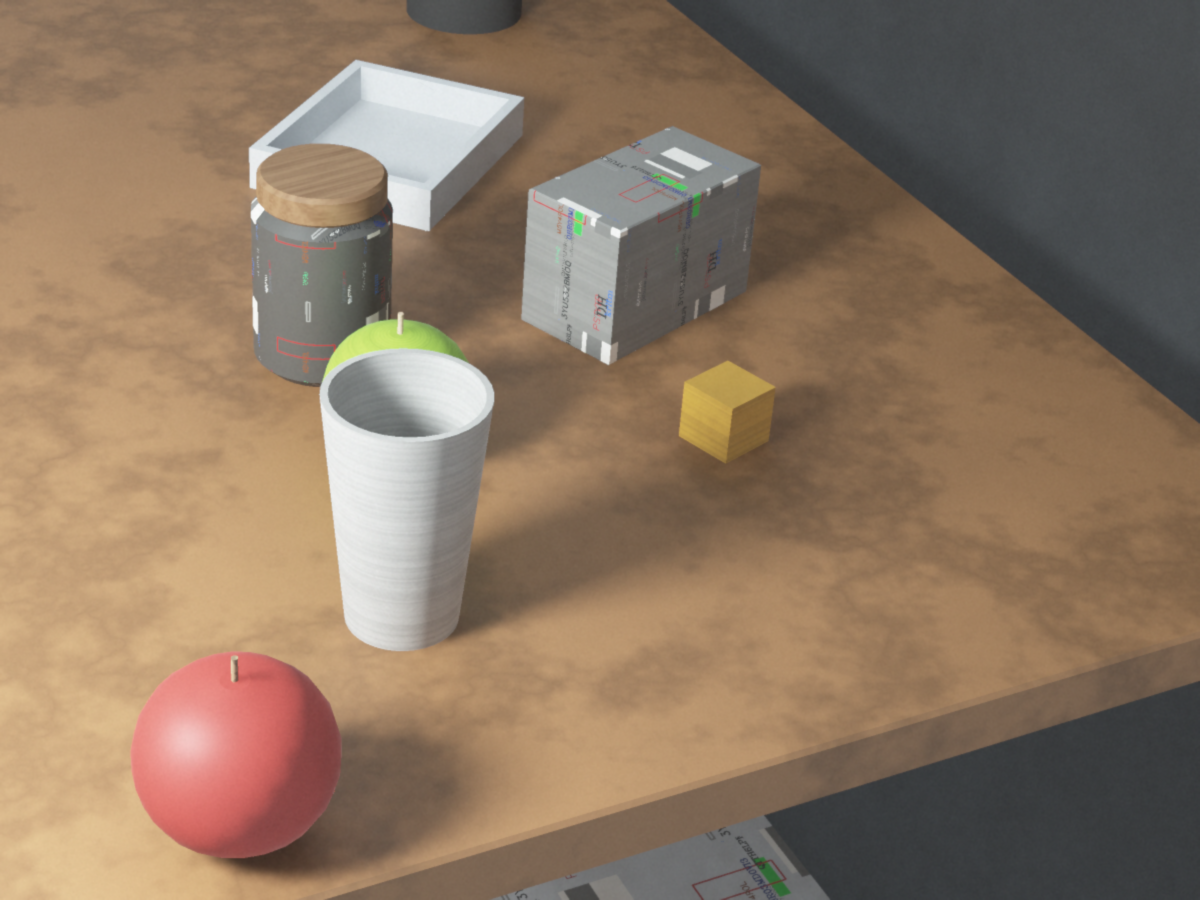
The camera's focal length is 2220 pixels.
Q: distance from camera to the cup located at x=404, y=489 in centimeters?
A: 85.8 cm.
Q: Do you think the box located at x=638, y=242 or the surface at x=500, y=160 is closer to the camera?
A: The box located at x=638, y=242.
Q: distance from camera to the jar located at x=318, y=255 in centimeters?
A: 102.8 cm.
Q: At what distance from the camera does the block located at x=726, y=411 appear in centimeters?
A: 103.1 cm.
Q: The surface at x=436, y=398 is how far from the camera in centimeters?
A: 90.5 cm.
